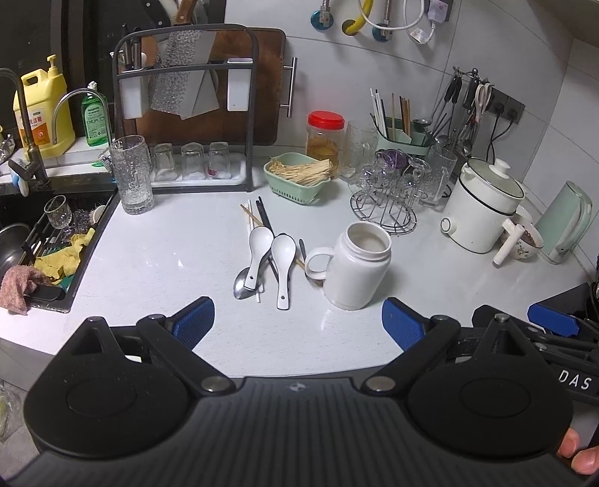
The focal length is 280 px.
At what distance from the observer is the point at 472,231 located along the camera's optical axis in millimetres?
568

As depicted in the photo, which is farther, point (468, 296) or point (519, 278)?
point (519, 278)

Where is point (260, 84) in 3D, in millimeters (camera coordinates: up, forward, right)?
(354, 587, -90)

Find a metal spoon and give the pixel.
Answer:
(239,287)

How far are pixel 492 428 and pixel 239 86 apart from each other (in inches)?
23.01

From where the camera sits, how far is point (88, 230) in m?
0.548

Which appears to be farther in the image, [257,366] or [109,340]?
[257,366]

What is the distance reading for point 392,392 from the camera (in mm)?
56

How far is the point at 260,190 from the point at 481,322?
0.576 m

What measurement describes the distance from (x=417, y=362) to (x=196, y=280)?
43.0 centimetres

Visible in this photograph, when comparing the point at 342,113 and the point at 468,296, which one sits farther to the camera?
the point at 342,113

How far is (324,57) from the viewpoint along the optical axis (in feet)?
1.973

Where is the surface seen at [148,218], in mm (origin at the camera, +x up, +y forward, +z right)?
(39, 537, -321)

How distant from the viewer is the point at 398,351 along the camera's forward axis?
0.394 meters

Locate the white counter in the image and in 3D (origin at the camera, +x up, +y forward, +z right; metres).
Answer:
[169, 262], at (-0.047, 0.462, -0.232)

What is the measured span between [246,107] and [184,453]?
578 millimetres

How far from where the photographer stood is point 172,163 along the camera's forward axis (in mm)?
625

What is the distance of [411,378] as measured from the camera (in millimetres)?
62

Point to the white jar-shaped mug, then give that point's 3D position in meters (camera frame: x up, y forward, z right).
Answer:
(358,268), at (-0.044, 0.383, 0.081)

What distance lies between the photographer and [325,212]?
62.9cm
